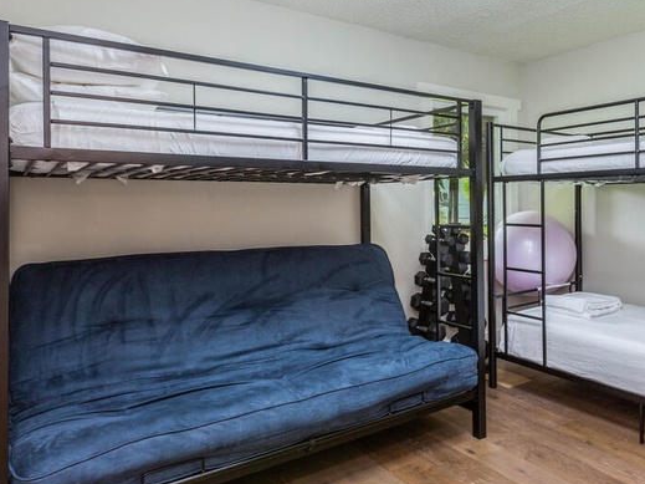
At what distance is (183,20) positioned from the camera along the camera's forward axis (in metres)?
2.78

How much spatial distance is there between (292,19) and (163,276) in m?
1.70

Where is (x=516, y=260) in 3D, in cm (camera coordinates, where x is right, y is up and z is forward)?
(136, -13, 344)

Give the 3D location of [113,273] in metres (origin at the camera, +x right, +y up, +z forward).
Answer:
(-0.92, -0.13, 2.48)

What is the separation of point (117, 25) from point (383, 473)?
247cm

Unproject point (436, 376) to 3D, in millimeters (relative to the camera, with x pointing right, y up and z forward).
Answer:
(543, -616, 2392)

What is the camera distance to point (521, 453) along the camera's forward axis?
239 centimetres

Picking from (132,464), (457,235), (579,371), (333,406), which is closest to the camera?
(132,464)

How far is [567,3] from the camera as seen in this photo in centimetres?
274

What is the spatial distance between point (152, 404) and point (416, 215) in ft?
7.09

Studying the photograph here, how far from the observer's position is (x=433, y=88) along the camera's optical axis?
142 inches

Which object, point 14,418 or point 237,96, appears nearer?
point 14,418

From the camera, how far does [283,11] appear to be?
3046 millimetres

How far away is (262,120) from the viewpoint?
2115 mm

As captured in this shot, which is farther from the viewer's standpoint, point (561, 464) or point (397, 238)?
point (397, 238)

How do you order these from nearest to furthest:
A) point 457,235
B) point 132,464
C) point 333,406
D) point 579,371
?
point 132,464 → point 333,406 → point 579,371 → point 457,235

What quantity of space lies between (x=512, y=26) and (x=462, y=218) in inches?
55.3

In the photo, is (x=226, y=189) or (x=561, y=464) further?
(x=226, y=189)

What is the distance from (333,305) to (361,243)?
0.60 meters

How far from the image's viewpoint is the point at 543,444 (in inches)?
96.6

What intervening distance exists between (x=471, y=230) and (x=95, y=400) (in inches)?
72.3

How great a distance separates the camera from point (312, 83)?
3.13 metres

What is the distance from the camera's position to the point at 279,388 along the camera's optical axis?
216cm
